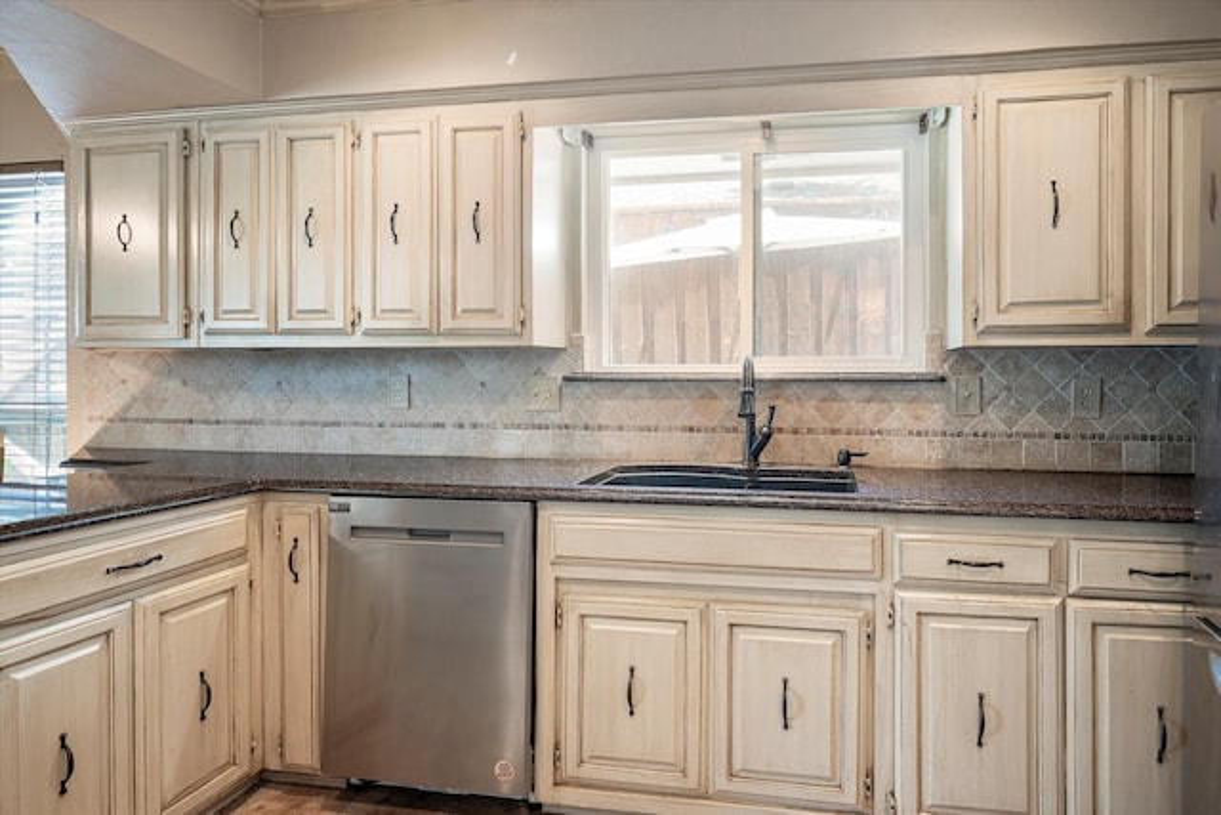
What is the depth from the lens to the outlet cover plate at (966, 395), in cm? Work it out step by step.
Edges: (966, 374), (966, 416)
Physical span across the view: about 12.8 cm
Span in pixels = 416 - 374 = 42 px
Focal length: about 870 px
Distance from the camera = focal length * physical span / span in pixels = 870 * 12.8 / 42 = 265.1 cm
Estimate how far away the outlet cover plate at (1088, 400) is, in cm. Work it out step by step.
Edges: (1086, 376), (1086, 419)
Physical span across the view: about 13.1 cm
Span in pixels = 419 - 376 = 43 px
Distance from the camera = focal length * physical span / span in pixels = 870 * 13.1 / 43 = 265.0 cm
